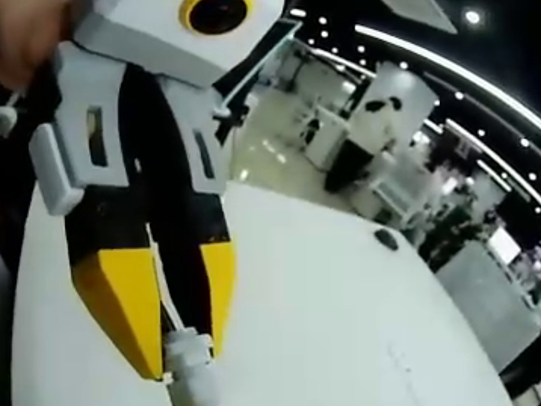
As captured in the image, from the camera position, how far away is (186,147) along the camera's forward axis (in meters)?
0.138

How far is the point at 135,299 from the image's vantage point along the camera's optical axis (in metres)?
0.093

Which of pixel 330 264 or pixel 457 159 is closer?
pixel 330 264

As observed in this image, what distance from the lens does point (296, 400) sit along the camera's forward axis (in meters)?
0.331

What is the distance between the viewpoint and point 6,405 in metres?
0.163

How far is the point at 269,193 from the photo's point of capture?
0.800 m

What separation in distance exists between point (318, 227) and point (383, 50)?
5.764 metres

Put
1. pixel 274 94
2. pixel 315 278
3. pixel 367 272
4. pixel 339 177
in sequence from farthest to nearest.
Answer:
1. pixel 274 94
2. pixel 339 177
3. pixel 367 272
4. pixel 315 278

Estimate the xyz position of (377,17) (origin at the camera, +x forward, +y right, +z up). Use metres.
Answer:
(4.275, 1.825, 2.983)

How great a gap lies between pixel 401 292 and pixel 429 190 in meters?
2.411

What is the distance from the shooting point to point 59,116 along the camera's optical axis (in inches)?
3.58

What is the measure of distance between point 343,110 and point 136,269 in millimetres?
5843

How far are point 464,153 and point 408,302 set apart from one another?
3.068 m

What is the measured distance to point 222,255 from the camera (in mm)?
134

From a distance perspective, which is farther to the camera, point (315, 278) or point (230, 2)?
point (315, 278)

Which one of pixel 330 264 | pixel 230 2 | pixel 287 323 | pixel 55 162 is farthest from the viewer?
pixel 330 264

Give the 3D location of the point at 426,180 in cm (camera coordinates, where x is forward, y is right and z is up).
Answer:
(284.7, 152.5, 27.8)

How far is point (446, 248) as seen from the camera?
2.345 m

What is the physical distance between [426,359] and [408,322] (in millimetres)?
105

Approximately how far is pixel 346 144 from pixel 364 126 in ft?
1.052

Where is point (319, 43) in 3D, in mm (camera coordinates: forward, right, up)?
(5783, 1112, 3200)

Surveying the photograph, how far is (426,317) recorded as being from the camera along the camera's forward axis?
2.423 feet

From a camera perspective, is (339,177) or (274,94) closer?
(339,177)
